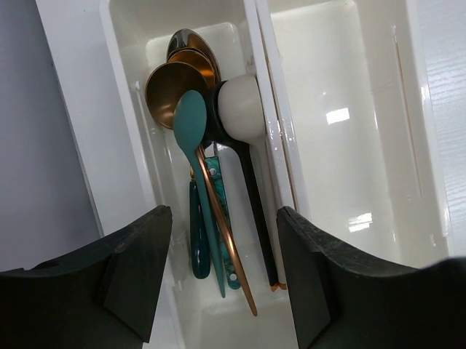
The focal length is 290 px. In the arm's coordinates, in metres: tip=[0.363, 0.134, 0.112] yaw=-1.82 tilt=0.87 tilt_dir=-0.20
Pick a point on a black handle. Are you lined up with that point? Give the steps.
Black handle: pixel (252, 193)
Spot straight below the gripper: (234, 194)
Gap right in the picture ~ 0.015 m
Gap up in the picture ~ 0.003 m
Picture right, in the arm's axes = (cos(yaw), sin(yaw)) = (cos(-1.82), sin(-1.82)) = (-0.247, -0.969)
Picture up, in the arm's axes = (-sin(yaw), cos(yaw)) = (0.969, -0.247)
Move = gap right * picture right + gap up * picture up = 0.015 * (-0.247, -0.969) + 0.003 * (0.969, -0.247) = (-0.001, -0.015) m
New position = tip + move = (0.363, 0.134) + (-0.001, -0.015) = (0.362, 0.119) m
Length of the move = sqrt((-0.001)**2 + (-0.015)**2) = 0.015 m
Lined up (within 0.02 m)? 0.015 < 0.02, so yes
